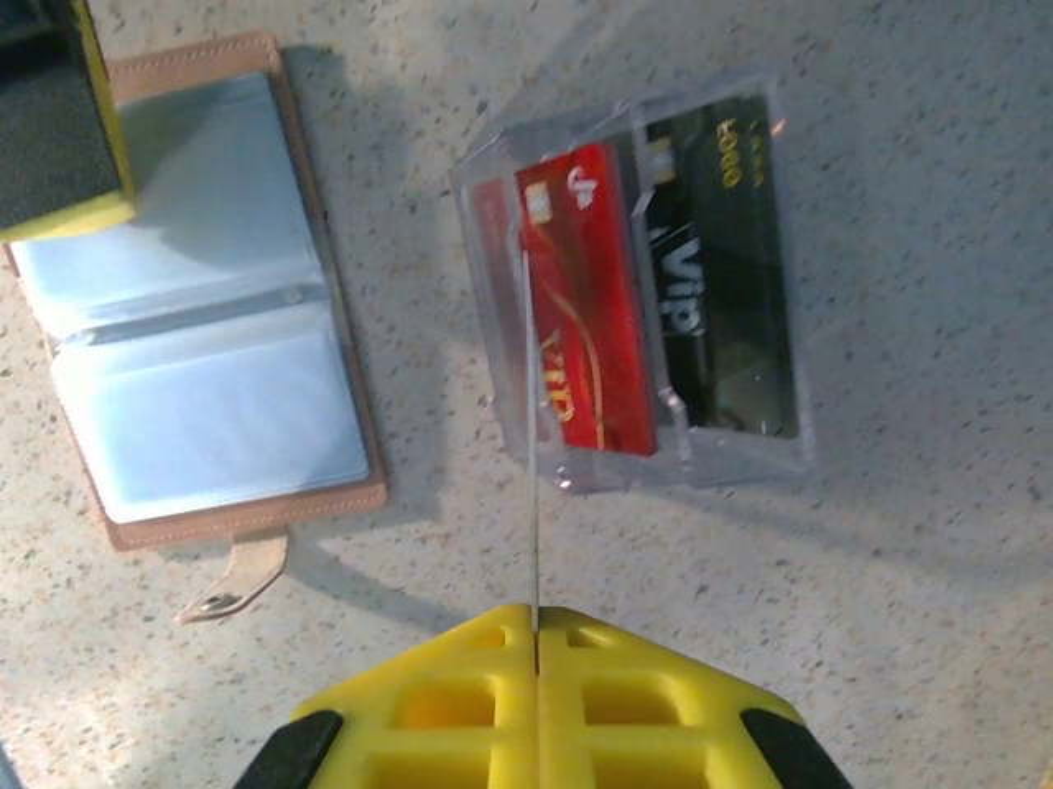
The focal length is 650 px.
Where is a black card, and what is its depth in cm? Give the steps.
Position in the image: (724, 280)
Endpoints: (702, 107), (732, 427)
Span in the image = √((732 − 702)² + (427 − 107)²) = 321 px
Physical span ≈ 8.3 cm
Distance = focal length × physical span / span in the image = 650 × 8.3 / 321 = 16.8 cm
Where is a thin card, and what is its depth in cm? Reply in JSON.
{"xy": [596, 329], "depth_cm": 18.3}
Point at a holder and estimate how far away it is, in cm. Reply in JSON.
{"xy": [198, 313], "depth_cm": 21.1}
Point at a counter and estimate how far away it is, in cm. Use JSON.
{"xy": [922, 574], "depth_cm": 24.5}
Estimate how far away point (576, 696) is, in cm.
6.6
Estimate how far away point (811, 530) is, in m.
0.240
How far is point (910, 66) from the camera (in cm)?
20.5
